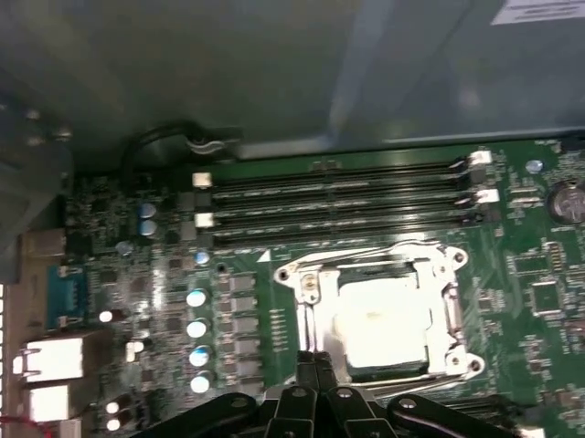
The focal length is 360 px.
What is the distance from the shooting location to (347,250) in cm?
19.1

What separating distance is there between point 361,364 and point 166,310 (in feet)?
0.336

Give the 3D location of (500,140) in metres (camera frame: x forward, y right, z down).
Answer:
(0.208, 0.120, -0.048)

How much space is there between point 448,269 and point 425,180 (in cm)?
5.0

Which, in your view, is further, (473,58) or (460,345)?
(460,345)

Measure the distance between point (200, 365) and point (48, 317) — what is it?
0.076m

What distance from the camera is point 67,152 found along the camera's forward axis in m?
0.153

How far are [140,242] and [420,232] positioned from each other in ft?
0.491

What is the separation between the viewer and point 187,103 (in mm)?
139

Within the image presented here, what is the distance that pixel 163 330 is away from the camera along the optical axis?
0.184 metres

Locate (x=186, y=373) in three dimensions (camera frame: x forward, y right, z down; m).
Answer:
(0.181, -0.054, 0.076)

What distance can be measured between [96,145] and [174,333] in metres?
0.099

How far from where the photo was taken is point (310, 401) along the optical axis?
104mm

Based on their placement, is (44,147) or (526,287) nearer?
(44,147)

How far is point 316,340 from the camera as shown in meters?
0.182

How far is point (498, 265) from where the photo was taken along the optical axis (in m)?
0.194

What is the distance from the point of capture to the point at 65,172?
153mm

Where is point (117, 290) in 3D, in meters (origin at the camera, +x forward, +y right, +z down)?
(0.187, -0.091, 0.035)

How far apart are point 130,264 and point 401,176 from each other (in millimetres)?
153

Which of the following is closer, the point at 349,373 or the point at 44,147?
the point at 44,147

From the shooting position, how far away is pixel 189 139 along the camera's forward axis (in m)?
0.172
